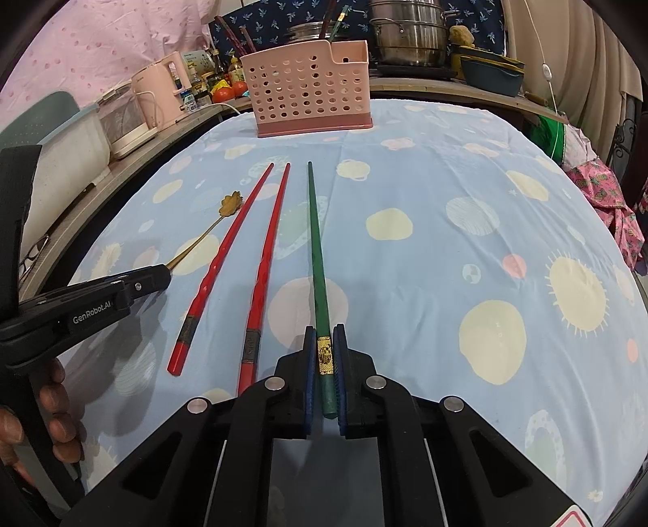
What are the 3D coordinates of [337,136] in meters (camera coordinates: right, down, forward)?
(0.016, -0.180, 0.296)

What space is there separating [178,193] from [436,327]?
1.039ft

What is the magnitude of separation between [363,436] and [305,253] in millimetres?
123

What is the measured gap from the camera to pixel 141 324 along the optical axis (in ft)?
0.482

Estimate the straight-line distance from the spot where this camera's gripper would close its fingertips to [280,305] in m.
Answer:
0.035

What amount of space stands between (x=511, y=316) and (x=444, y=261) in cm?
5.5

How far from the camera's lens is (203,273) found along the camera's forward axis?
0.170 metres

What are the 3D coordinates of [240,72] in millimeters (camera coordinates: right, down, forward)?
(-385, -906, 819)

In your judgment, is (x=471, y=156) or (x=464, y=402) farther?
(x=471, y=156)

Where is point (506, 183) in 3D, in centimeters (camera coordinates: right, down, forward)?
(18.2, -8.9, 19.2)

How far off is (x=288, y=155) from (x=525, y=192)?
26.8 centimetres

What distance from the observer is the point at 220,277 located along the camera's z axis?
164 mm

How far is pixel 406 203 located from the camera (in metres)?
0.186

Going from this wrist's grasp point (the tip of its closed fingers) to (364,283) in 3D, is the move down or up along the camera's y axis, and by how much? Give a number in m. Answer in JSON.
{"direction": "up", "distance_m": 0.030}

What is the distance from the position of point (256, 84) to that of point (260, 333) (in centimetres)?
35.9

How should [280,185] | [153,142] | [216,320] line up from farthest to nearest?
[153,142]
[280,185]
[216,320]

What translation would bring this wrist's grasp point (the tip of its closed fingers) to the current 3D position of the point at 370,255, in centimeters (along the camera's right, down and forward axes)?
(2.7, -4.7, 2.8)

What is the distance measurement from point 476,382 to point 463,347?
0.020 meters

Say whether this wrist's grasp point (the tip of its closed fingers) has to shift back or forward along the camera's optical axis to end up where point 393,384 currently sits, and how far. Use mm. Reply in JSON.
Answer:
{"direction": "back", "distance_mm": 56}

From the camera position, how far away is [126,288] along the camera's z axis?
0.112m

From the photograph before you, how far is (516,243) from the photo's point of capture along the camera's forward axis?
143 mm

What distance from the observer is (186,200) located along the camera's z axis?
252mm

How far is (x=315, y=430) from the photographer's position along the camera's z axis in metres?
0.096

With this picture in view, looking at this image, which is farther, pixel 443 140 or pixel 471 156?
pixel 443 140

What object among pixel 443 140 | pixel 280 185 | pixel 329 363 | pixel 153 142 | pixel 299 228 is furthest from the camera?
pixel 153 142

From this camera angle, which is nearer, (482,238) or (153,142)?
(482,238)

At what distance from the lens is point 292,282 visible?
15.2 cm
